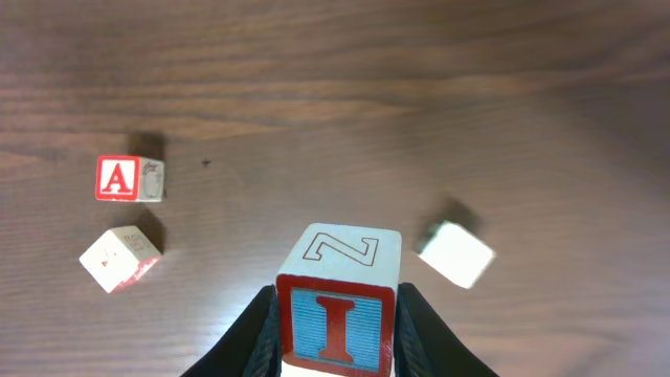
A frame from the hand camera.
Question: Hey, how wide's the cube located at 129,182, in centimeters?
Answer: 2.9 cm

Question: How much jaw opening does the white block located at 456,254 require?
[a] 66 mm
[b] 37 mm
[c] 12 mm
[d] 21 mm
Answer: [b]

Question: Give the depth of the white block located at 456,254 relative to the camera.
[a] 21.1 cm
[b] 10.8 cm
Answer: [a]

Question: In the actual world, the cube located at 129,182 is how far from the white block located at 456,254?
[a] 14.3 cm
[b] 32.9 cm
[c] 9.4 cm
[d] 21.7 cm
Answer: [d]

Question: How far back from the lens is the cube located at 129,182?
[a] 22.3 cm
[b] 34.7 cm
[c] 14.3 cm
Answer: [a]

